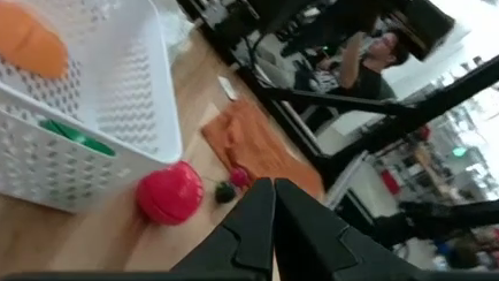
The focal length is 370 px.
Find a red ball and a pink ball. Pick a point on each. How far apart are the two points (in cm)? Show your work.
Red ball: pixel (169, 191), depth ≈ 29.7 cm
Pink ball: pixel (238, 175), depth ≈ 47.1 cm
Difference in the image plane ≈ 5.2 cm
Depth difference = 47.1 − 29.7 = 17.4 cm
Straight-line distance = √(difference in the image plane² + depth difference²) = √(5.2² + 17.4²) = 18.2 cm
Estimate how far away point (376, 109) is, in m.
0.78
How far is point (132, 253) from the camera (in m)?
0.27
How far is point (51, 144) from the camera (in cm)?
18.5
